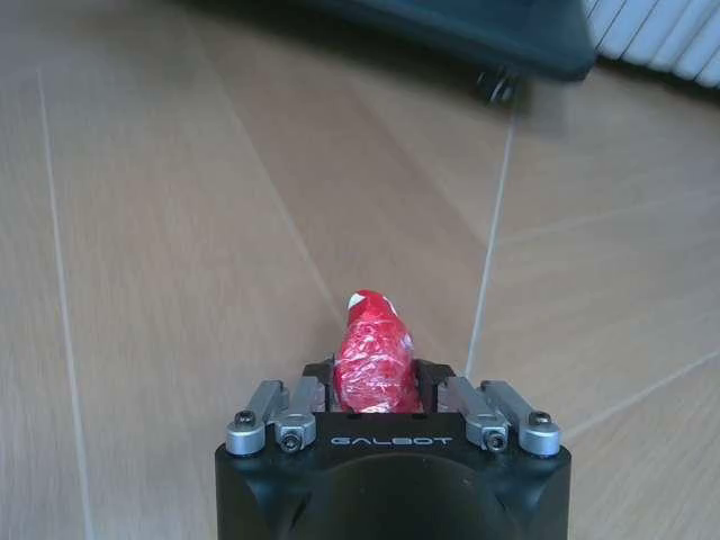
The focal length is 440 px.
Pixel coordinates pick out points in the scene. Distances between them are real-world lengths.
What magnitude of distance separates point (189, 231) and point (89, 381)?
0.369ft

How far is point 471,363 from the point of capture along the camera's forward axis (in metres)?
0.265

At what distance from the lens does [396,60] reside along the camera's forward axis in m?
0.519

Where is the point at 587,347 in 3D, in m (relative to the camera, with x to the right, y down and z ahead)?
(0.156, 0.049, 0.294)

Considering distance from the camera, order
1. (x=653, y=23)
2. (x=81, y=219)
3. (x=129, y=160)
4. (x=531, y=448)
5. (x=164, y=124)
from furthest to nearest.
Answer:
1. (x=653, y=23)
2. (x=164, y=124)
3. (x=129, y=160)
4. (x=81, y=219)
5. (x=531, y=448)

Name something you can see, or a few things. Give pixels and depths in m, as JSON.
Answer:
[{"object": "wrapper", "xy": [374, 358], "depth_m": 0.191}, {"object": "parquet floor", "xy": [170, 225], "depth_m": 0.289}]

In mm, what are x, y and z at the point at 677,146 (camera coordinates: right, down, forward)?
(390, -154, 528)

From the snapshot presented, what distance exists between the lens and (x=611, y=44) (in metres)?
0.607

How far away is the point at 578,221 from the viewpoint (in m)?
0.386

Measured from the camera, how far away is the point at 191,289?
0.262 metres

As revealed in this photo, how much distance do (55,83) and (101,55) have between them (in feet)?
0.203

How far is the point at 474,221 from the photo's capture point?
1.170ft

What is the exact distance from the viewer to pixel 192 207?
0.304 metres

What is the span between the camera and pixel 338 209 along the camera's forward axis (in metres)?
0.332

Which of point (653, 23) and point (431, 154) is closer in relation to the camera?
point (431, 154)

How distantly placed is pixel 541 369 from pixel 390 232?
5.45 inches

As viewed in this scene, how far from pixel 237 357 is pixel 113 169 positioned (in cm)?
17.8
